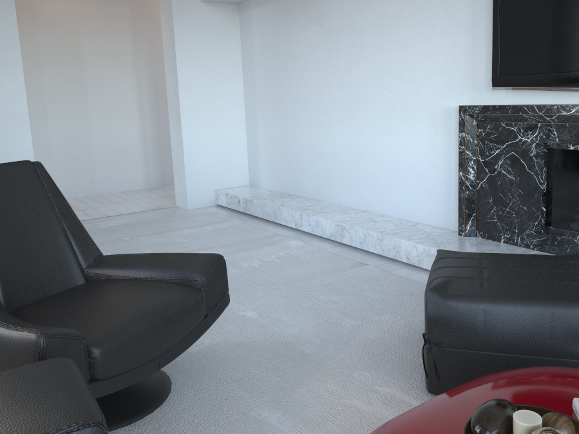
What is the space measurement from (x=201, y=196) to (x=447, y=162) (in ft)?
8.79

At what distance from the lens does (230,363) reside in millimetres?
2231

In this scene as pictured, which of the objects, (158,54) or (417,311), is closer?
(417,311)

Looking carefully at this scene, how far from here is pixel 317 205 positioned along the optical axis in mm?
4486

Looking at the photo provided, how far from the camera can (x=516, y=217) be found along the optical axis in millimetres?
3068

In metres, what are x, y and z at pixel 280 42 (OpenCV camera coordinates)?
(-0.08, -1.49, 4.83)

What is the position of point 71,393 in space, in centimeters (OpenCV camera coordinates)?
(-46, 37, 124)

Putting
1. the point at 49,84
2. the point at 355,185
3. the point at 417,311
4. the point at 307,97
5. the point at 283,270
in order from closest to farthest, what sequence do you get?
the point at 417,311
the point at 283,270
the point at 355,185
the point at 307,97
the point at 49,84

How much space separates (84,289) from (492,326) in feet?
4.67

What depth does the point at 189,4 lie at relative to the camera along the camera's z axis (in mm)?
5085

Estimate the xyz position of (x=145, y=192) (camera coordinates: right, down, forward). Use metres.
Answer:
(-1.64, -0.28, 6.53)

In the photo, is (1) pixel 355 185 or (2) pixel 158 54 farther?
(2) pixel 158 54

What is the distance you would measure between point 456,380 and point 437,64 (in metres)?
2.14

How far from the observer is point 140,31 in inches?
254

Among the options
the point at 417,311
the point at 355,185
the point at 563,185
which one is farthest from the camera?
the point at 355,185

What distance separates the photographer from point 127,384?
1748mm

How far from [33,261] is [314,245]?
2125 mm

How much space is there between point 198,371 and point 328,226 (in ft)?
6.43

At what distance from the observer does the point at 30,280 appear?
2.06 m

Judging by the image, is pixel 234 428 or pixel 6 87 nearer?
pixel 234 428

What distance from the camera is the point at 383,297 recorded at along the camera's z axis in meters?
2.87

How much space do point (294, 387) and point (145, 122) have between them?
521 centimetres

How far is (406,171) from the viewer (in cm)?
378
